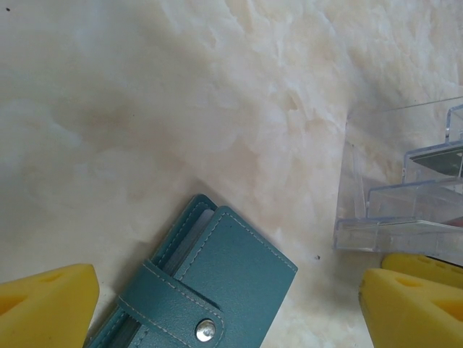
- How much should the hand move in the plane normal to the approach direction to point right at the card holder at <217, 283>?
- left: 1 centimetre / down: 3 centimetres
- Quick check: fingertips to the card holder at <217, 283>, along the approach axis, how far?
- 3 centimetres
